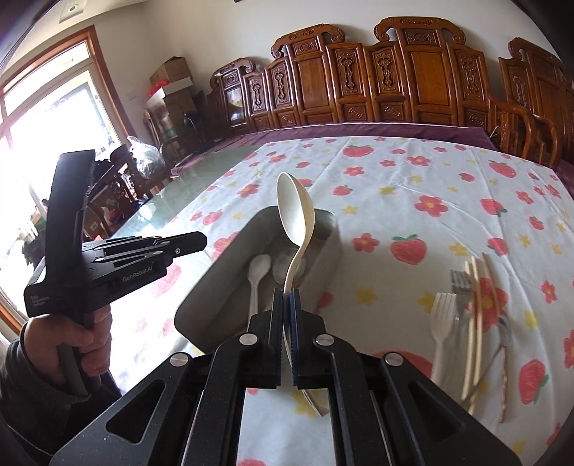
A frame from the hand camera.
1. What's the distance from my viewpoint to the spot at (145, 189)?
I'd estimate 130.6 cm.
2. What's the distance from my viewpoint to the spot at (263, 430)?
I'd estimate 14.8 cm.
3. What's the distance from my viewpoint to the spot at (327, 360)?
I'd estimate 7.2 cm.
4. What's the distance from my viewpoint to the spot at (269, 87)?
I'd estimate 126.7 cm.
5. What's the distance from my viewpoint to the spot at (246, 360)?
I'd estimate 7.3 cm.
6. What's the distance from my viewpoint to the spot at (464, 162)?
I'd estimate 35.0 cm.
